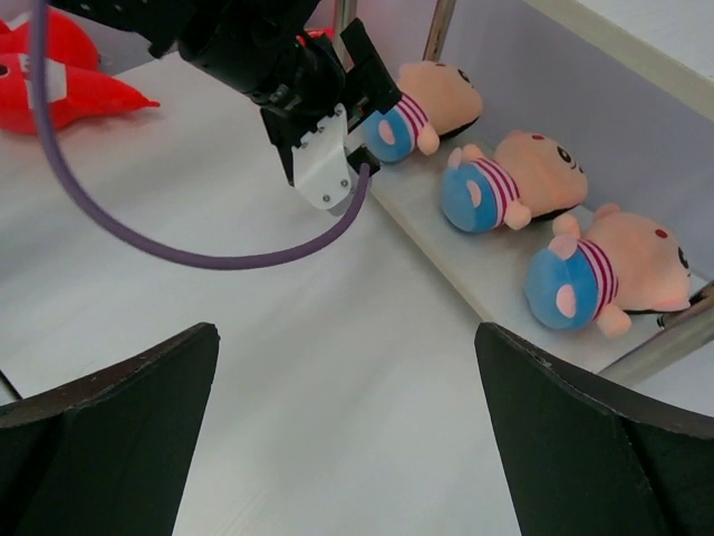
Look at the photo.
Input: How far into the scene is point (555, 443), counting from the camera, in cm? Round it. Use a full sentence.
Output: Relative to the camera, point (555, 443) sits at a depth of 9 centimeters.
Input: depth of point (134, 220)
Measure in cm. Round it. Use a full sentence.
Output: From the lens, point (134, 220) is about 55 centimeters away.
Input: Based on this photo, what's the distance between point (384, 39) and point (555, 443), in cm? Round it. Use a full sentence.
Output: The segment joining point (384, 39) and point (555, 443) has a length of 82 centimeters.
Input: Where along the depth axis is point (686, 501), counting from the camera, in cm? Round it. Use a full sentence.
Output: Along the camera's viewing axis, point (686, 501) is 6 centimeters out.
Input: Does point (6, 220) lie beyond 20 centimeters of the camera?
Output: yep
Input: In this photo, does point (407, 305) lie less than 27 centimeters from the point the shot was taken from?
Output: nope
